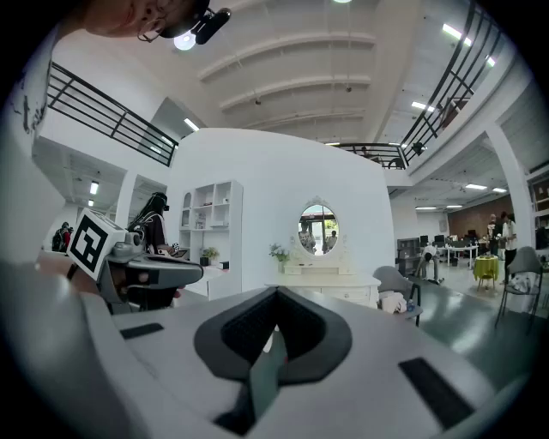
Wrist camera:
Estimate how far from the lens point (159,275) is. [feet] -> 0.4 feet
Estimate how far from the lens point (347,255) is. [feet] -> 4.1 feet
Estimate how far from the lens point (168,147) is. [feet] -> 8.2 feet
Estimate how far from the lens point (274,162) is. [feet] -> 5.5 feet
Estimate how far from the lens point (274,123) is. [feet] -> 14.2 feet
